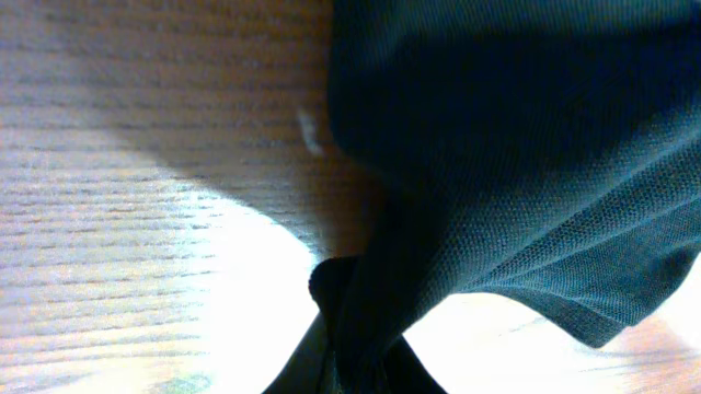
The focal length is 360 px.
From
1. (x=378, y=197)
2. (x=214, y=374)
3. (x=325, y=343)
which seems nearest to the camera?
(x=325, y=343)

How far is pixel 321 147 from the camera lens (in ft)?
0.275

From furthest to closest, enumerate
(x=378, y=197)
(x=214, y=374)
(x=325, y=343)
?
(x=214, y=374)
(x=378, y=197)
(x=325, y=343)

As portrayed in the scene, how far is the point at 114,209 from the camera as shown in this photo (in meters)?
0.082

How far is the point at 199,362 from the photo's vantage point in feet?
0.417

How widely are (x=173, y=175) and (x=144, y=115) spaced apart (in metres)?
0.015

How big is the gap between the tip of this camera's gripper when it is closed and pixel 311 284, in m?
0.018

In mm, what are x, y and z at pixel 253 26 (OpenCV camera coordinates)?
(-18, -32, 65)

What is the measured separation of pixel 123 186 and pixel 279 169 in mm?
35

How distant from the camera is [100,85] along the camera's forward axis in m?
0.066

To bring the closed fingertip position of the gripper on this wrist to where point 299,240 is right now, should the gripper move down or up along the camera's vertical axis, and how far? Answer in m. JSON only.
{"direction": "up", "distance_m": 0.022}

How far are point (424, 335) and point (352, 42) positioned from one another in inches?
4.74

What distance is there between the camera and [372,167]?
3.41 inches

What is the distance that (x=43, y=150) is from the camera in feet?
0.233

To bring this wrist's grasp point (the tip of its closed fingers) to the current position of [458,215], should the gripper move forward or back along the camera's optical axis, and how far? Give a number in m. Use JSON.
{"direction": "back", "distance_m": 0.018}

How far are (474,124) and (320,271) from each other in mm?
59

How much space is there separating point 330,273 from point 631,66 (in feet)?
0.302

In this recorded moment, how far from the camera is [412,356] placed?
0.213ft

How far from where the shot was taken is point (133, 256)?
9.2 centimetres

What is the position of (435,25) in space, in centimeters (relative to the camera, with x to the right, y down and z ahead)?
(1.7, -3.6, 7.3)

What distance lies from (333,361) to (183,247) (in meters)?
0.050

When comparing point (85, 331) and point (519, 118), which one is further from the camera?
point (85, 331)

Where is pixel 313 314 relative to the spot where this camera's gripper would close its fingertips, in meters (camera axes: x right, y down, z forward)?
(-0.013, 0.007, 0.028)

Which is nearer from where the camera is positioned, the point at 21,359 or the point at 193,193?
the point at 193,193

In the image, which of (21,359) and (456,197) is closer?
(456,197)

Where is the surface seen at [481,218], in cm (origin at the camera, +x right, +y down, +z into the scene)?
(2.8, 0.5, 7.8)

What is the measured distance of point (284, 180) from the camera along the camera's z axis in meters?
0.087
